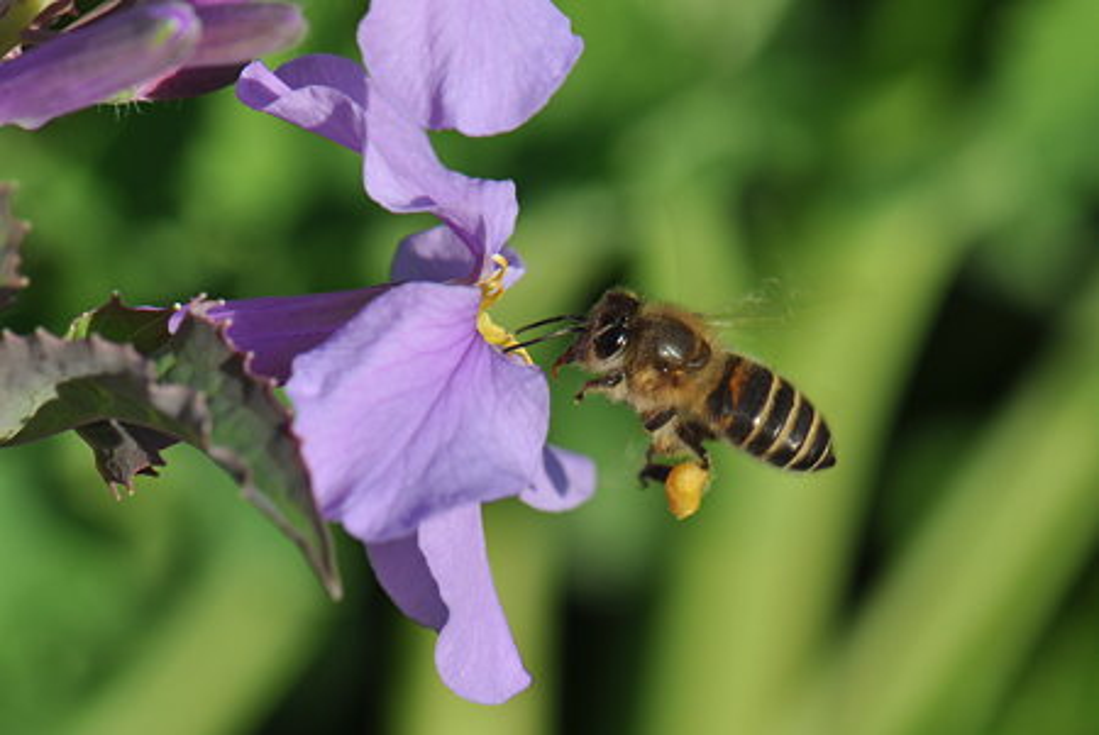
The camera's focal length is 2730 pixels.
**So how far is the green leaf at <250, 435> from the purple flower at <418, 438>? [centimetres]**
roughly 0.8 centimetres

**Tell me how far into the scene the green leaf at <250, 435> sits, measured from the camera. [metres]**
roughly 0.099 metres

